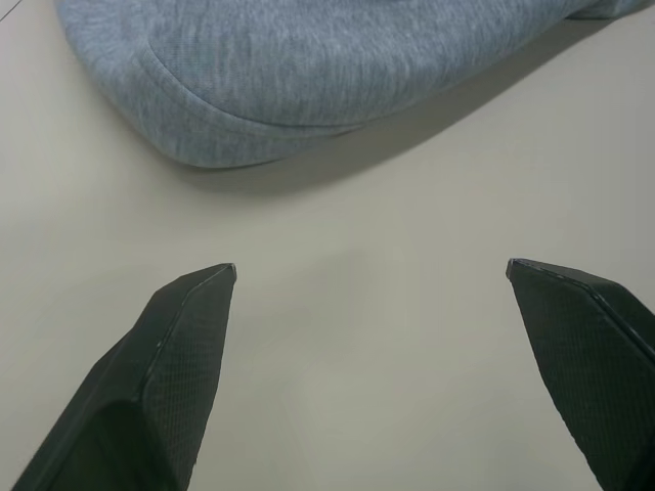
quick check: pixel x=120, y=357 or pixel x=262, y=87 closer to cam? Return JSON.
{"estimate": "pixel x=120, y=357"}

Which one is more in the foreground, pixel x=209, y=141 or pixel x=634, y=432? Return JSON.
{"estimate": "pixel x=634, y=432"}

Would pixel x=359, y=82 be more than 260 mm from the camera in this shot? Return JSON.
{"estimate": false}

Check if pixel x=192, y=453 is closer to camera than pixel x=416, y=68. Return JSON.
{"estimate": true}

